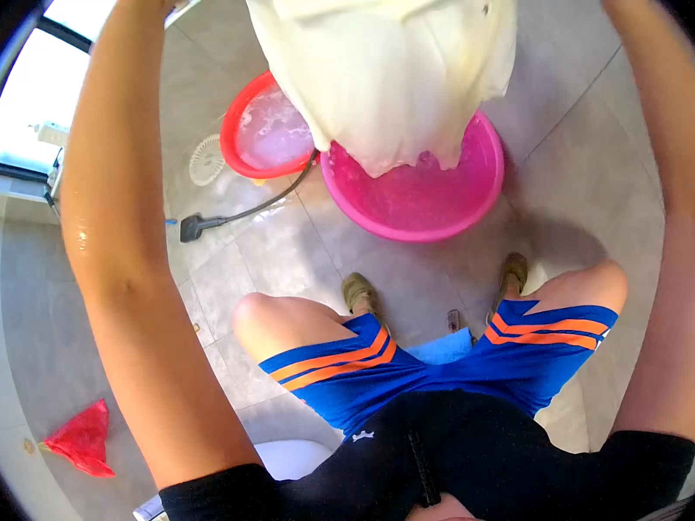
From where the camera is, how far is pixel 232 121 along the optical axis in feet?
2.71

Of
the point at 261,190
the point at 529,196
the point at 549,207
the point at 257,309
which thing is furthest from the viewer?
the point at 261,190

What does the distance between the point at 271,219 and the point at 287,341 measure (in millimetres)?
601

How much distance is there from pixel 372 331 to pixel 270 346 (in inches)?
8.19

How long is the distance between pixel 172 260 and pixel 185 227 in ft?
0.63

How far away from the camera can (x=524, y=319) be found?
414 millimetres

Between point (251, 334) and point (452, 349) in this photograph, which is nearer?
point (251, 334)

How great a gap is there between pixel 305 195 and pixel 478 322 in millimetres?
706

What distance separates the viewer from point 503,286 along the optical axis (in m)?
0.68

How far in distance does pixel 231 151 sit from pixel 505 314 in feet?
3.09

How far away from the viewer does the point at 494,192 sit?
1.873ft

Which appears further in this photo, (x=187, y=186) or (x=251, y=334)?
(x=187, y=186)

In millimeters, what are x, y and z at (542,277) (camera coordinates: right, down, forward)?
(610, 47, 671)

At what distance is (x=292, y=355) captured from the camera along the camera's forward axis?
42.7 centimetres

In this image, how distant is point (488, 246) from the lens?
29.15 inches

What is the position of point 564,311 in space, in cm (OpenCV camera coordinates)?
(36.8, 8.4, 33.3)

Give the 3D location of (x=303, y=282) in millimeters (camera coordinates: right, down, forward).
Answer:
(-148, 73, 892)

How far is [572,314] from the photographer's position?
0.32 meters

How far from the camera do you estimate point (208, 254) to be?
96.7cm

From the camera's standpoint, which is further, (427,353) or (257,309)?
(427,353)

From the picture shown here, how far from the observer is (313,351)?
1.457 feet

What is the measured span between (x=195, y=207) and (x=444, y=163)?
1.01 metres

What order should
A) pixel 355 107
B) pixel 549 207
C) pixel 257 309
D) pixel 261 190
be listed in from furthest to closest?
pixel 261 190 > pixel 549 207 > pixel 257 309 > pixel 355 107
